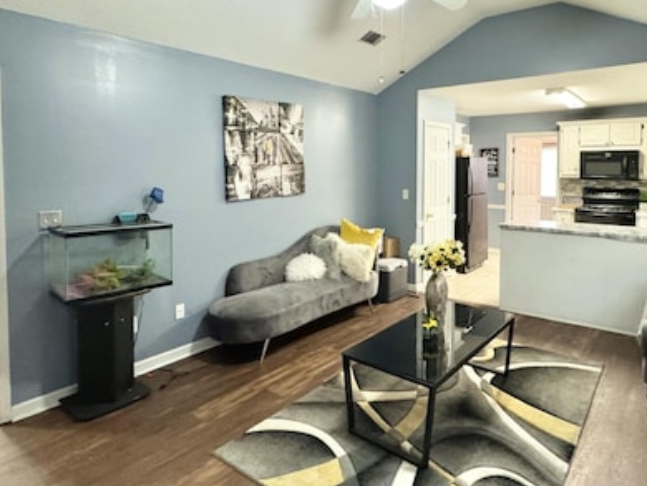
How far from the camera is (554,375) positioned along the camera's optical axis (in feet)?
10.2

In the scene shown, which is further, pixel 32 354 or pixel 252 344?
pixel 252 344

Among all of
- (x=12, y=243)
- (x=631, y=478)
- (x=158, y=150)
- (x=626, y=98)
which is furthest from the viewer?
(x=626, y=98)

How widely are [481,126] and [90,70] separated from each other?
236 inches

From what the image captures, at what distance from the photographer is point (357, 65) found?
4479 mm

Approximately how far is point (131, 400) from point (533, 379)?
108 inches

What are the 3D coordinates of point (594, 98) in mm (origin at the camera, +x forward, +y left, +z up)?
(5065, -3621, 1918)

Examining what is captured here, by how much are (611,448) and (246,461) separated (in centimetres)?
197

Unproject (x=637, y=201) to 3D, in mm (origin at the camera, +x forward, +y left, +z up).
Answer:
(5160, -4198, 547)

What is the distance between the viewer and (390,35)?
407cm

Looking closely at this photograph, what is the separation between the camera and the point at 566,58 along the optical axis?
3.61 m

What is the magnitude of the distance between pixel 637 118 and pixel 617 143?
408 millimetres

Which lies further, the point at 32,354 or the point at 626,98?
the point at 626,98

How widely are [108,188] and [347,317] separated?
8.25 ft

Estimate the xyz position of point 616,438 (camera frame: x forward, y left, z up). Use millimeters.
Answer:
(2406, -1684, -1105)

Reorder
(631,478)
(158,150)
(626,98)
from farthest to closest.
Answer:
(626,98), (158,150), (631,478)

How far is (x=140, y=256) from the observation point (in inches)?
133

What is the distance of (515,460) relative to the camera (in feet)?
7.61

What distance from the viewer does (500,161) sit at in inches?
274

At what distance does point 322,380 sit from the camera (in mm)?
3302

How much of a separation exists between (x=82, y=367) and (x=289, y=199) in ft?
7.26

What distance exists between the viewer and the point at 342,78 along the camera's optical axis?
4.68 meters

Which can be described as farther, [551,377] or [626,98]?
[626,98]
